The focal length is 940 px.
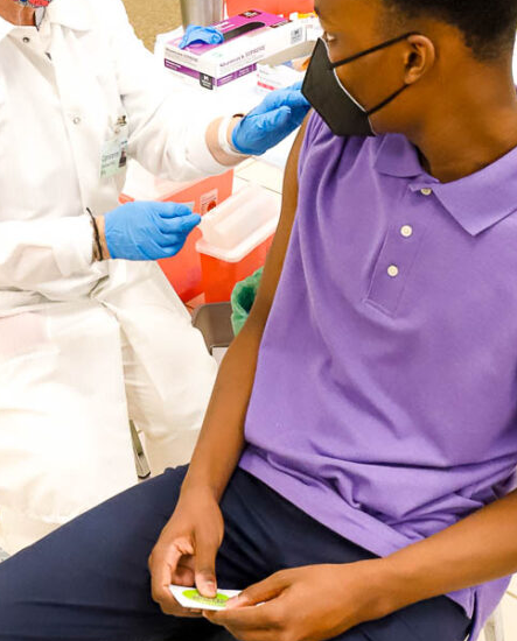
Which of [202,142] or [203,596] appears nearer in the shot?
[203,596]

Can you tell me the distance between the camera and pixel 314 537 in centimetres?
113

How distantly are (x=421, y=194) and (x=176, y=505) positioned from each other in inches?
19.4

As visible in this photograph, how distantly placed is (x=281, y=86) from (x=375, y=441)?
0.91 metres

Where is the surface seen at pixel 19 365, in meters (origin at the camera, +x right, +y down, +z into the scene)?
(-0.38, 0.07, 1.48)

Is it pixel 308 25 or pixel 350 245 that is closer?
pixel 350 245

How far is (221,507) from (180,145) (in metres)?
0.70

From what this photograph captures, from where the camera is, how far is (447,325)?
104cm

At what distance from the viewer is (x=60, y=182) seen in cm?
152

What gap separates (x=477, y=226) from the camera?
3.29 ft

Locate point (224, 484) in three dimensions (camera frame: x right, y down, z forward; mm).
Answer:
(-44, 213, 1211)

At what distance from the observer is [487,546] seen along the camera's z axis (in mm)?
1036

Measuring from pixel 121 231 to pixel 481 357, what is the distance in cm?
63

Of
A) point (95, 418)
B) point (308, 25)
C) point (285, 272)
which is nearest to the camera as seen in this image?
point (285, 272)

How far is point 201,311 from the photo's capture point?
1.96 m

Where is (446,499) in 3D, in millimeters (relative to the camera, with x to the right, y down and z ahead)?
(218, 208, 1088)

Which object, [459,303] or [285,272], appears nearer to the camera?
[459,303]

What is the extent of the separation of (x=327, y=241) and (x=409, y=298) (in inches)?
5.5

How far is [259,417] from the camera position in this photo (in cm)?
121

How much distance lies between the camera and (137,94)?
164 centimetres

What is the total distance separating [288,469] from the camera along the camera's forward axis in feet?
3.84

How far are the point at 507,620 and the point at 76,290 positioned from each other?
3.33 feet

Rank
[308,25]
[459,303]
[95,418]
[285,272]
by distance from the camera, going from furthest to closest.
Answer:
1. [308,25]
2. [95,418]
3. [285,272]
4. [459,303]
